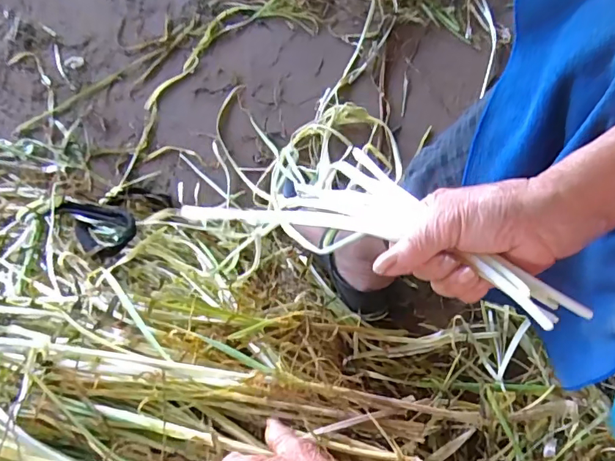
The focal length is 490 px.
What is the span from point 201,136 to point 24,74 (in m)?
0.324

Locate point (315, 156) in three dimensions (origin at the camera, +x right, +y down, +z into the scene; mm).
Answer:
(17, -102, 719)

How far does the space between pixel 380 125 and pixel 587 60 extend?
41.3 centimetres

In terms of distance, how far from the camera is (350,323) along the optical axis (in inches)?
21.99

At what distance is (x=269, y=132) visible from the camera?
2.449 ft

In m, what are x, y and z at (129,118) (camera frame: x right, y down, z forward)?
(-0.262, -0.164, 0.809)

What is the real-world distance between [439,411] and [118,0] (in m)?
0.859

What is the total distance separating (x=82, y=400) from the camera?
0.428 m

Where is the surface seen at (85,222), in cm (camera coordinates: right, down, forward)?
(-27.6, -0.4, 66.9)

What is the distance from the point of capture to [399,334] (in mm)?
559

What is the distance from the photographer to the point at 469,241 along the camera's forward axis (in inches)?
10.87

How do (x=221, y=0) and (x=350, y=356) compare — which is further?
(x=221, y=0)

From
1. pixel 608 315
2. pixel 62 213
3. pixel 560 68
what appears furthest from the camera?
pixel 62 213

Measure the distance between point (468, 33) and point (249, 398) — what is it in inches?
25.75

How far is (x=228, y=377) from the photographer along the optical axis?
424mm

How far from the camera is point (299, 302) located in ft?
1.901

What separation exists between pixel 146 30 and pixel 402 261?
29.95 inches

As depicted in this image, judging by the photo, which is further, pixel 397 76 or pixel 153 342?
pixel 397 76

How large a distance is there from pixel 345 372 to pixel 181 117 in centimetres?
46.9

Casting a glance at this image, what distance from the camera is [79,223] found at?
669 mm

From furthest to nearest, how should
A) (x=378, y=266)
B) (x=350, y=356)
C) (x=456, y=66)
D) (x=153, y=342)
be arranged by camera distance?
1. (x=456, y=66)
2. (x=350, y=356)
3. (x=153, y=342)
4. (x=378, y=266)

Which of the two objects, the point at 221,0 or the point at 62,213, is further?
the point at 221,0

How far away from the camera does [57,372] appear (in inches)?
17.23
